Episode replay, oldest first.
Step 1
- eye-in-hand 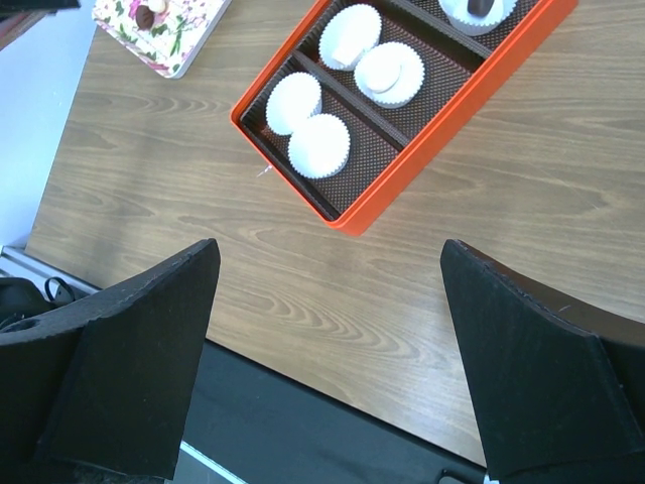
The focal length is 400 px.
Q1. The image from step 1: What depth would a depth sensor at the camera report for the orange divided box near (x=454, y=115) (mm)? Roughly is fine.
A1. about 360 mm

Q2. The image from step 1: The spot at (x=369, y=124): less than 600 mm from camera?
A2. yes

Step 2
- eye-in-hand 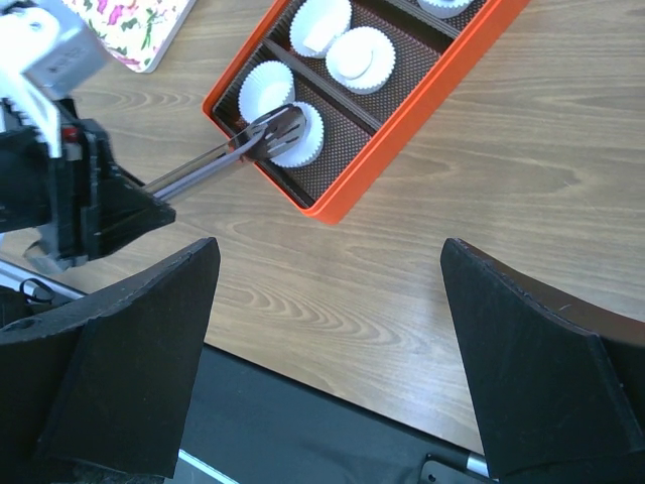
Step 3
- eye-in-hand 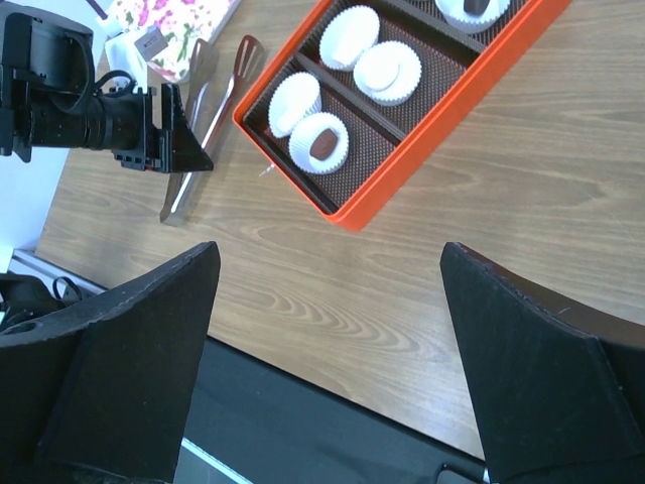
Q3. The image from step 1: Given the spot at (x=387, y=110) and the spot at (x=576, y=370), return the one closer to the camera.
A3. the spot at (x=576, y=370)

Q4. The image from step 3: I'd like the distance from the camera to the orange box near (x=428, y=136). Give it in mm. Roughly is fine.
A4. about 374 mm

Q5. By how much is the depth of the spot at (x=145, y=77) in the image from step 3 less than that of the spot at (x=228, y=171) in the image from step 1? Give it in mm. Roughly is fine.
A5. 92 mm

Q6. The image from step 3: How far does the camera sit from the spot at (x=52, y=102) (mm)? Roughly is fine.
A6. about 364 mm

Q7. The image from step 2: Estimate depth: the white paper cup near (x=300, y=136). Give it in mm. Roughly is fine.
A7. about 407 mm

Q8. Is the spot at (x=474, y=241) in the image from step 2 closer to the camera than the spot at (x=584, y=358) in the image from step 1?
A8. no

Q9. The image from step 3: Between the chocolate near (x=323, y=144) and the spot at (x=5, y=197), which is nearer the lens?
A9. the chocolate near (x=323, y=144)

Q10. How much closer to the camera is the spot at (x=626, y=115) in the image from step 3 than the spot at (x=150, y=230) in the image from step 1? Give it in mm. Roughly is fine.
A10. 232 mm

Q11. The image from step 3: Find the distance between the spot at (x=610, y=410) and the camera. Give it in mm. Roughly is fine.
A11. about 64 mm

